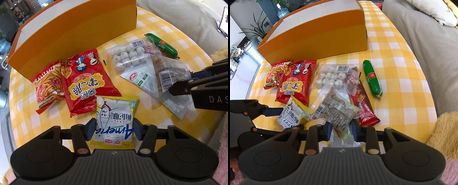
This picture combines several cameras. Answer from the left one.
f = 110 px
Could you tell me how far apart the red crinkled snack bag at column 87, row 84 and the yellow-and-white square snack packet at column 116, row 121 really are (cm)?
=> 8 centimetres.
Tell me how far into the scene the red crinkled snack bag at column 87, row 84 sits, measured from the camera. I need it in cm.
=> 17 centimetres.
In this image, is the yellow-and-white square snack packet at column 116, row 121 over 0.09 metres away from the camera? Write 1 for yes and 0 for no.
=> 1
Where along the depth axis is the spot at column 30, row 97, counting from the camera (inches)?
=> 8 inches.
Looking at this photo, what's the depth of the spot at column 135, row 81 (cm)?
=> 18 centimetres.
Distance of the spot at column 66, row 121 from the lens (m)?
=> 0.18 metres.
